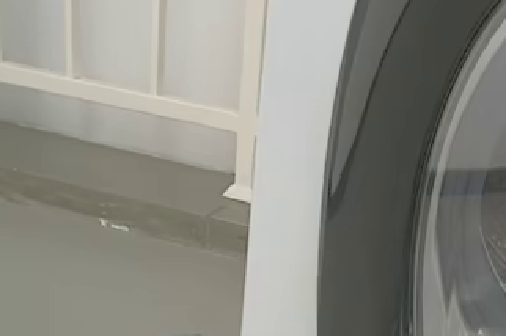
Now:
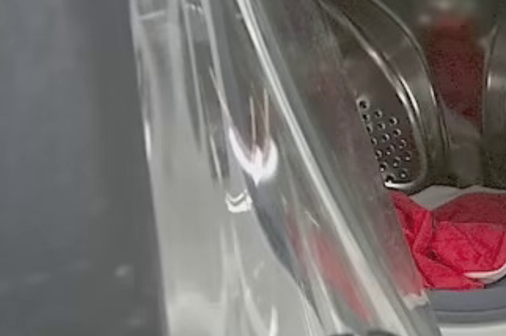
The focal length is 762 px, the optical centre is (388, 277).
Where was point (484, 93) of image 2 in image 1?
out of view
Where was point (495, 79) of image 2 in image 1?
out of view
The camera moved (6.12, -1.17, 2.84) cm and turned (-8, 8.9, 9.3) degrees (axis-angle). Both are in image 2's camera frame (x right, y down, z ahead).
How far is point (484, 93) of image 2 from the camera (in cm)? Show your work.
Same point in image 1: out of view, so can't triangulate
Depth by eye ≈ 83.2 cm
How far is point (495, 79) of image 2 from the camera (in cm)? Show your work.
Same point in image 1: out of view, so can't triangulate
Depth by eye ≈ 82.0 cm
